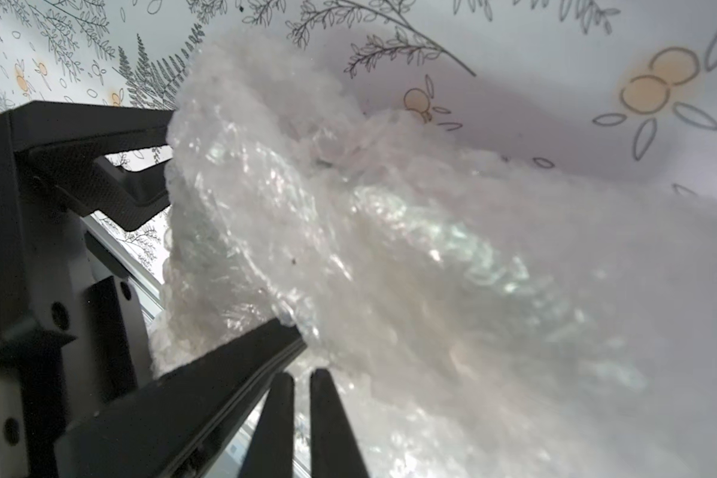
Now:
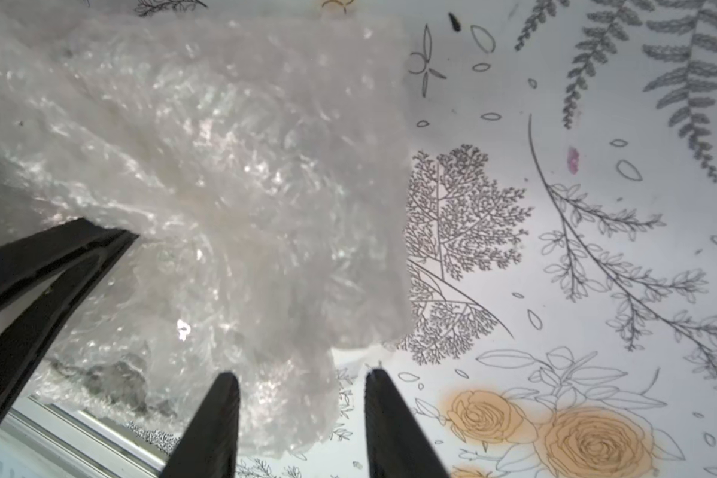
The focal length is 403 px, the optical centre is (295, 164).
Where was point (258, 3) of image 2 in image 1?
[531, 64]
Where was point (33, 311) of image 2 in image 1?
moved
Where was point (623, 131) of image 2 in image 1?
out of view
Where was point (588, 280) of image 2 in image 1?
out of view
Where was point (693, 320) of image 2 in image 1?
out of view
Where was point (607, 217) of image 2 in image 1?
out of view
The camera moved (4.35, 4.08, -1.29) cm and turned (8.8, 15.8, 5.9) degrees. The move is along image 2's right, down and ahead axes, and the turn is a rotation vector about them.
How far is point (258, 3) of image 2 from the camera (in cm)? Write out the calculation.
Same point in image 1: (531, 64)
Lens distortion: small, but non-square pixels can throw off triangulation
Depth by eye ≈ 14.3 cm
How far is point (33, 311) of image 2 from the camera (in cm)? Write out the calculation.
Same point in image 1: it moved, so can't triangulate
Depth by eye ≈ 11.7 cm
